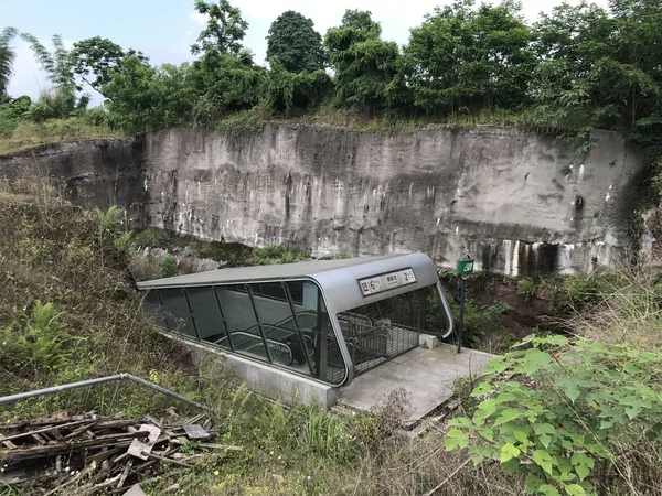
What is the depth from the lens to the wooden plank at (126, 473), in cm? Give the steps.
Edges: (131, 459), (119, 488)
Real size parallel to the image plane ≈ 27.8 cm
Size in the image = √((131 - 119)² + (488 - 459)²) = 31 px
Focal length ≈ 430 px
Distance = focal length × real size / size in the image = 430 × 27.8 / 31 = 385.6 cm
